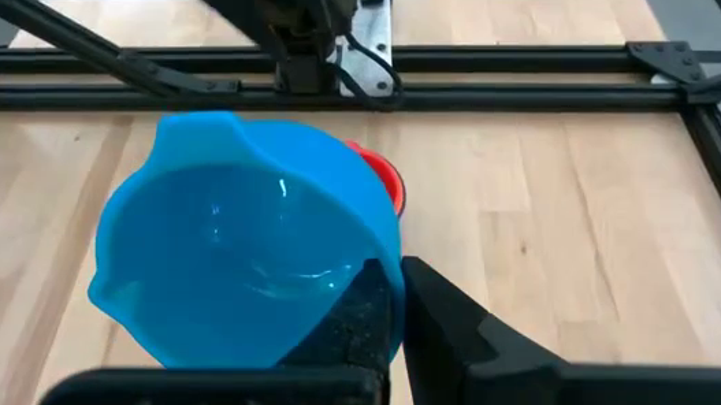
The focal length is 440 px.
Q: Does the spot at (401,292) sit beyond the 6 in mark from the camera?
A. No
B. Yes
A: A. No
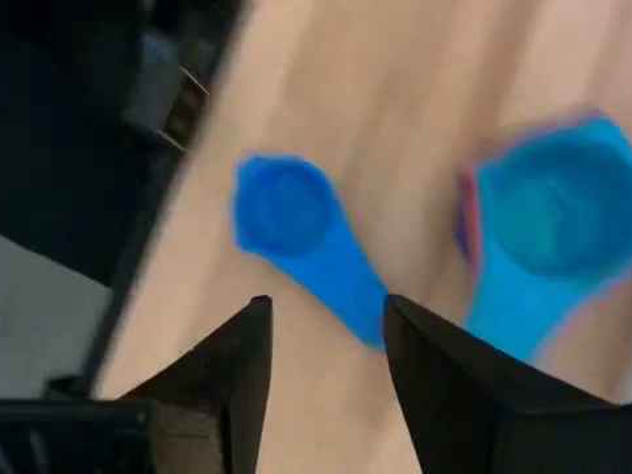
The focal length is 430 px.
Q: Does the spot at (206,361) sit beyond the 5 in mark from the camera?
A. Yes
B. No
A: B. No
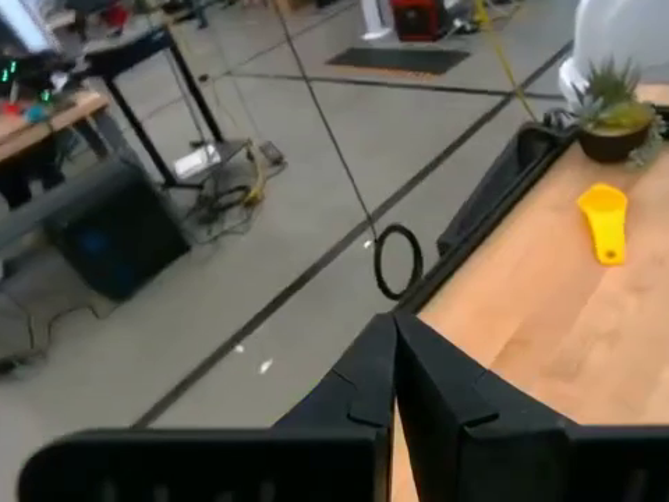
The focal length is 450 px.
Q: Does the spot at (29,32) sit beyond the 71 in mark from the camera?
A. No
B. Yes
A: B. Yes
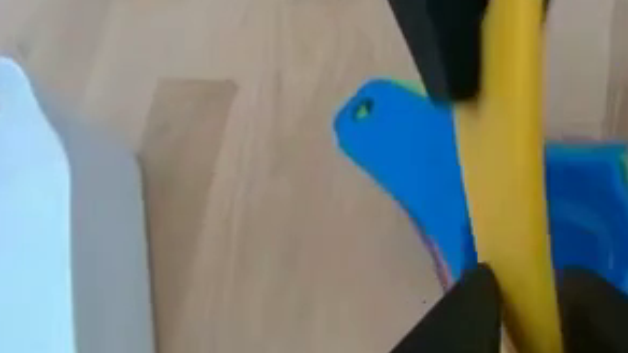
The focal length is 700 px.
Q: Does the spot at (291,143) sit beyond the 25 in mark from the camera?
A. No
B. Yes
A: A. No
